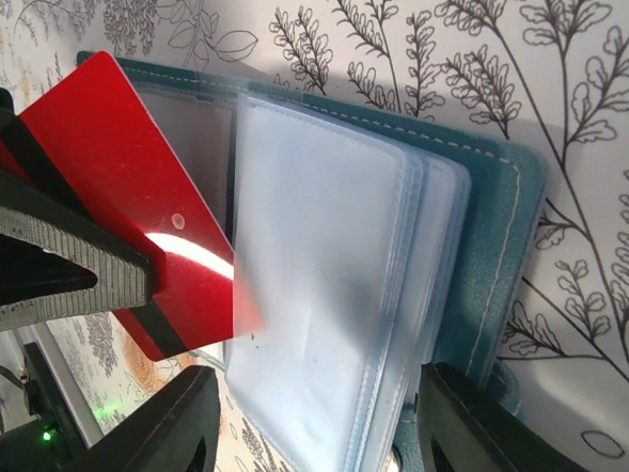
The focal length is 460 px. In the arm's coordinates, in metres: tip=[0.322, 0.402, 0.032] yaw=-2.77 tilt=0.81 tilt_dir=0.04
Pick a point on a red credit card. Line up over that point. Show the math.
Red credit card: pixel (84, 146)
Spot straight below the gripper: (352, 373)
Gap right in the picture ~ -0.074 m
Gap up in the picture ~ 0.050 m
Picture right, in the arm's axes = (cos(yaw), sin(yaw)) = (cos(-2.77), sin(-2.77)) = (-0.932, -0.363)
Picture up, in the arm's axes = (-sin(yaw), cos(yaw)) = (0.363, -0.932)
Move = gap right * picture right + gap up * picture up = -0.074 * (-0.932, -0.363) + 0.050 * (0.363, -0.932) = (0.087, -0.020) m
Target = tip + move = (0.322, 0.402) + (0.087, -0.020) = (0.409, 0.382) m
Distance to move = sqrt(0.087**2 + (-0.020)**2) = 0.089 m
Lined up already (within 0.02 m)? 0.089 >= 0.02, so no
